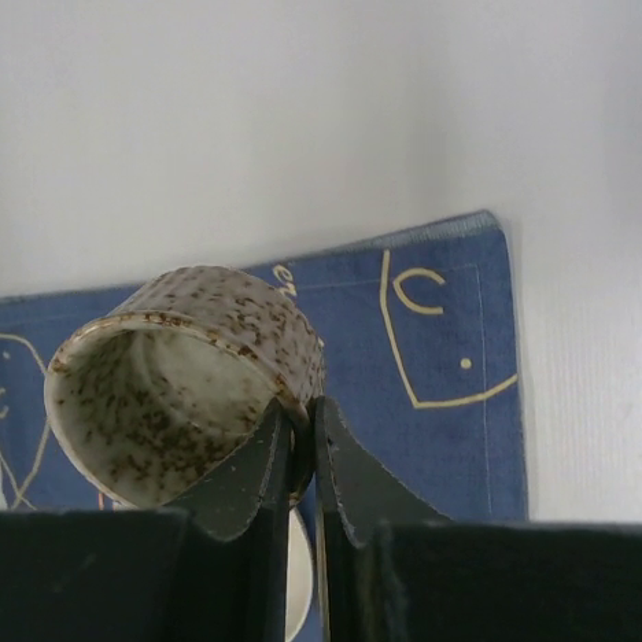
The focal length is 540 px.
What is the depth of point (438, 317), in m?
0.348
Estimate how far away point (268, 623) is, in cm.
6.3
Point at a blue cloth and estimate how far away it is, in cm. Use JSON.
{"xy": [408, 307], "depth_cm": 35.4}
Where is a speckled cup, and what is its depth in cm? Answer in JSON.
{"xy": [161, 384], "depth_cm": 17.3}
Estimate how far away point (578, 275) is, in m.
0.316
